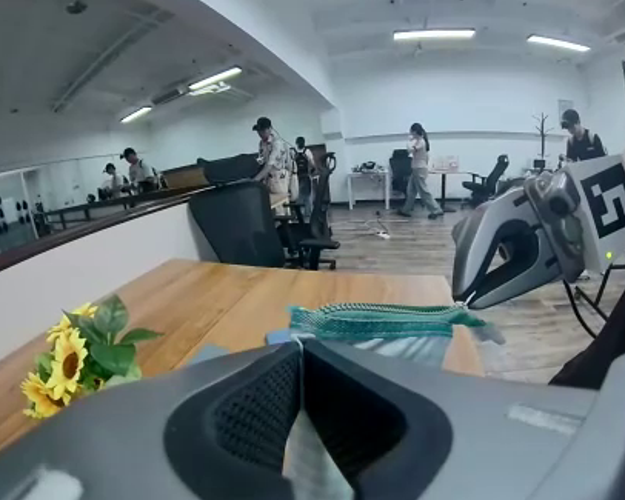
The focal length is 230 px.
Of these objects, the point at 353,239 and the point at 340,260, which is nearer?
the point at 340,260

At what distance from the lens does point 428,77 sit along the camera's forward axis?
3.32 metres

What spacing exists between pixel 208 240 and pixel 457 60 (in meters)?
5.01

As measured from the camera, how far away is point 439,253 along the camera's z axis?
2475mm

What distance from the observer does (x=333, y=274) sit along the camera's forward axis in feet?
2.25

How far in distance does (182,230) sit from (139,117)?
639.3cm

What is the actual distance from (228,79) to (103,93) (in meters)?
2.83

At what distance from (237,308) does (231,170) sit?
799 mm

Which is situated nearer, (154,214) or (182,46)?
(154,214)

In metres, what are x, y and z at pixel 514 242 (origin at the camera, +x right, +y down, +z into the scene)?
(0.195, -0.004, 0.185)

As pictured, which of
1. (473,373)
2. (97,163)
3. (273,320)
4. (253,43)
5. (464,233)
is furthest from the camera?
(97,163)

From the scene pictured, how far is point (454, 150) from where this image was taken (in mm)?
3756

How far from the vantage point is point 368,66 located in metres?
3.50

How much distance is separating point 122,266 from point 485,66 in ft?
18.22

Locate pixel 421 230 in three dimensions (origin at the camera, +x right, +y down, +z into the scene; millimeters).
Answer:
(1577, -274, 3207)

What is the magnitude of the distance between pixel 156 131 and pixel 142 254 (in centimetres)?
623.4

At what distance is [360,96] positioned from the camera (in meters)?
3.79

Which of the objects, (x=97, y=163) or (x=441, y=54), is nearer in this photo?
(x=441, y=54)

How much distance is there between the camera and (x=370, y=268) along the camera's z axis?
234.0cm

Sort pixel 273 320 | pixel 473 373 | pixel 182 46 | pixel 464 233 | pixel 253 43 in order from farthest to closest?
pixel 182 46, pixel 253 43, pixel 273 320, pixel 473 373, pixel 464 233

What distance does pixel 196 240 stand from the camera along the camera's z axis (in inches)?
40.09

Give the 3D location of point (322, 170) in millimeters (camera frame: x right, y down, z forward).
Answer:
(86, -661, 1840)

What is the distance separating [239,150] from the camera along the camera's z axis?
464.4cm
